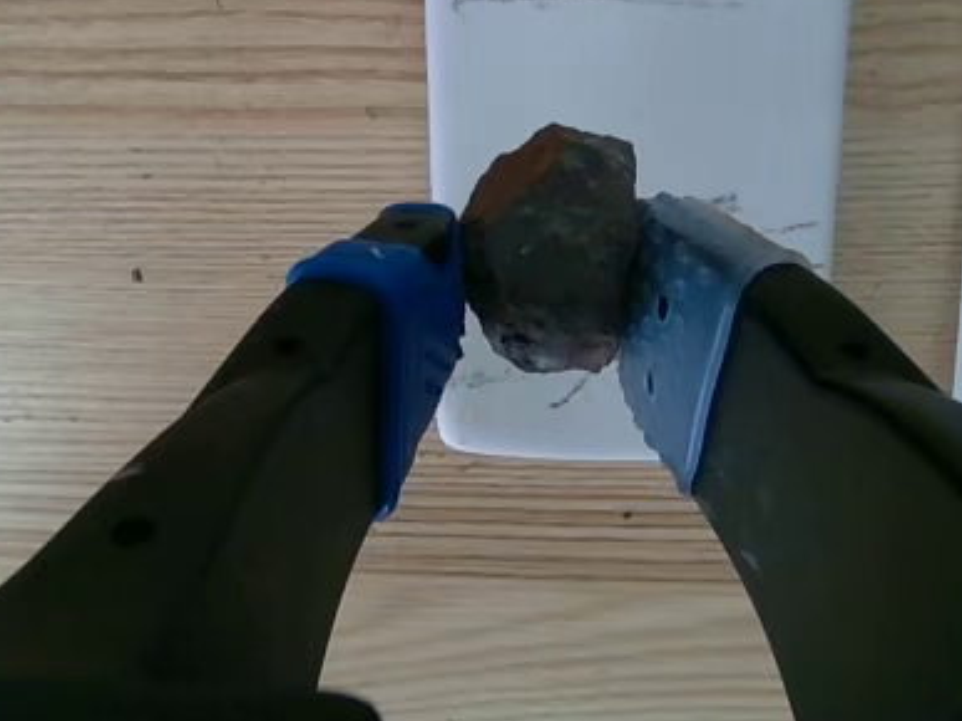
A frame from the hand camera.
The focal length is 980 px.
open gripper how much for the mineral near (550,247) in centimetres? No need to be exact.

2 centimetres

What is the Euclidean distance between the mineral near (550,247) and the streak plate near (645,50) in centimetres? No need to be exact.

4 centimetres

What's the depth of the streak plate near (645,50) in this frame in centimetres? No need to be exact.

14 centimetres

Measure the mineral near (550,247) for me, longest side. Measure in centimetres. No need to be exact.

3 centimetres

